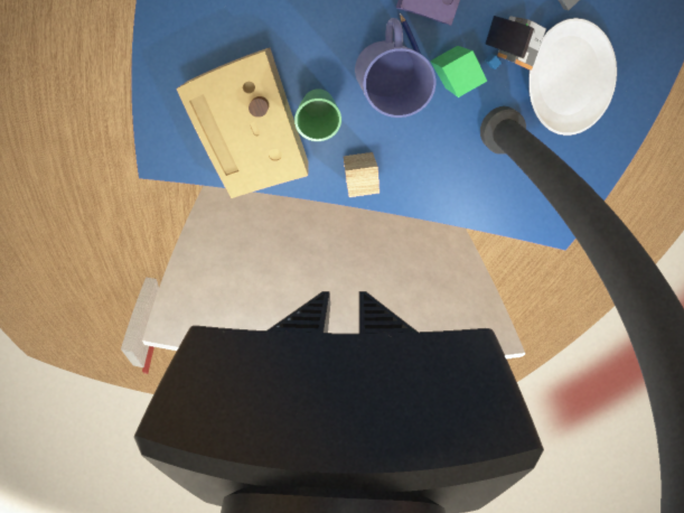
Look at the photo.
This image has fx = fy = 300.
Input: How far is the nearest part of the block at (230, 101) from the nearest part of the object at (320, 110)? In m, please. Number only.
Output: 0.015
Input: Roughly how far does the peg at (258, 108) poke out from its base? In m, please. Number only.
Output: 0.013
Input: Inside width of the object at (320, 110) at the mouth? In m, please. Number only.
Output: 0.055
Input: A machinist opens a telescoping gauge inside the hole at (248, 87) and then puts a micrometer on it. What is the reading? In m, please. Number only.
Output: 0.018
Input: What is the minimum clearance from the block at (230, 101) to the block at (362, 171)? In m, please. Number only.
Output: 0.059
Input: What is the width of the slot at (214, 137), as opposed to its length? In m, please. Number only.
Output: 0.025
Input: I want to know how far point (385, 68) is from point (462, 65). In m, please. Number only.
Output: 0.113
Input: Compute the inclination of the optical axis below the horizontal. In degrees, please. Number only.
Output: 44
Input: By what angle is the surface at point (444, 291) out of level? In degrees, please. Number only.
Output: 90
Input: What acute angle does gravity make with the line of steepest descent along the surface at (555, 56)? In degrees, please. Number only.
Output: 90
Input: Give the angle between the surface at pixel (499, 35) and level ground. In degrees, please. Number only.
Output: 66
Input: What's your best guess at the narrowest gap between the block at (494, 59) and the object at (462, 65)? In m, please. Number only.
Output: 0.030
